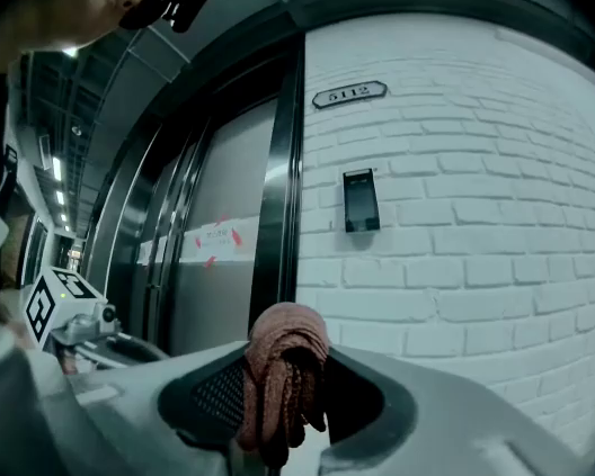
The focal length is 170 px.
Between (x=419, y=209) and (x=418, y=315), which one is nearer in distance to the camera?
(x=418, y=315)

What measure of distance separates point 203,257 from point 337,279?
75.3 centimetres

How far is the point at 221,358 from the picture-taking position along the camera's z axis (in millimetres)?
64

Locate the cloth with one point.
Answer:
(280, 376)

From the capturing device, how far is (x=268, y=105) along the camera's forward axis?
105.7 centimetres

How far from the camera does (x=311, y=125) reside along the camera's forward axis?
21.12 inches

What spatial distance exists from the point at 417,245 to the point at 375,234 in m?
0.09

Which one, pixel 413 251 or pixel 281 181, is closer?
pixel 413 251

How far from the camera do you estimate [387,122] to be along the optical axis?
429mm

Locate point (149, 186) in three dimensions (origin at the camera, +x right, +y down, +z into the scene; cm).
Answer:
(-170.6, -65.1, 157.6)

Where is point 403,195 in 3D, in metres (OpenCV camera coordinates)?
(0.240, -0.100, 0.352)

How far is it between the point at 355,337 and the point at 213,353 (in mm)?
314

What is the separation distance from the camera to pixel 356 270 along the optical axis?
343 mm

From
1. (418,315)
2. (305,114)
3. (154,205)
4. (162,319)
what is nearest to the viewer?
(418,315)

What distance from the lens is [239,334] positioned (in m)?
0.58

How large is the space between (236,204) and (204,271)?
38.1 centimetres

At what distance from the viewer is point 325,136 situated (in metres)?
0.50

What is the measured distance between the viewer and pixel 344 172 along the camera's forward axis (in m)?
0.40
